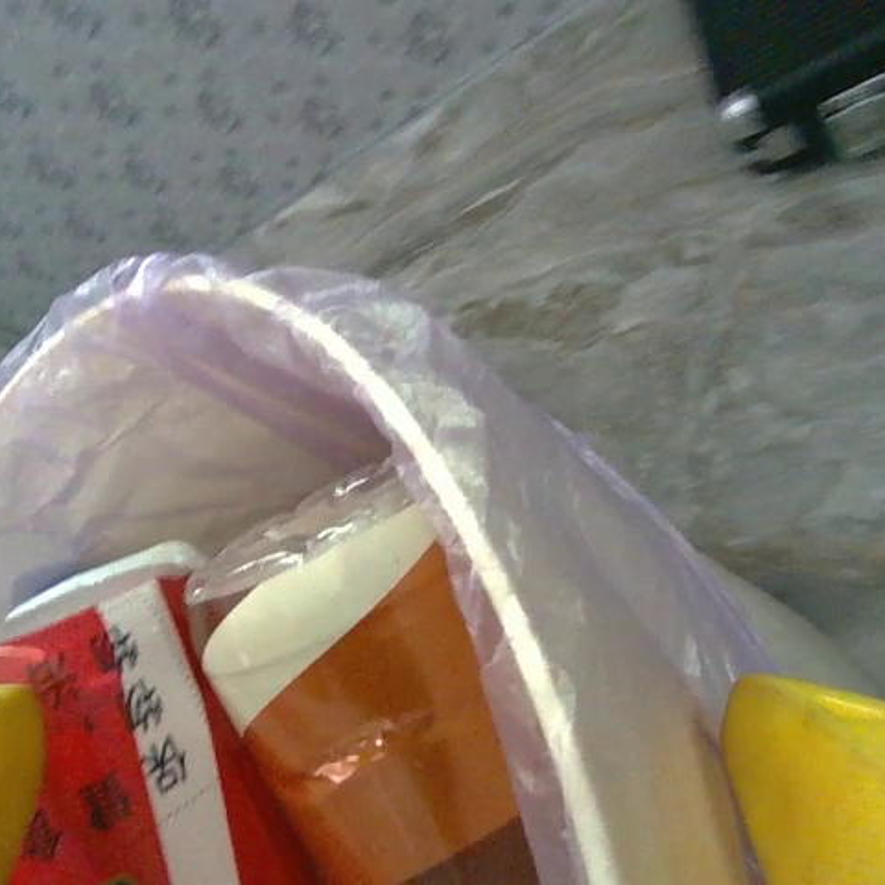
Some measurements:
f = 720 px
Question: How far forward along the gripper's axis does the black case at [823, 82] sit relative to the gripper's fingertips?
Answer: Roughly 271 mm ahead of the tips.

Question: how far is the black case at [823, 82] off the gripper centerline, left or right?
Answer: 191 mm right, more or less.

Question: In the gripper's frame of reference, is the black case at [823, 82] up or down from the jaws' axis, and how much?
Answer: It's 82 mm up.

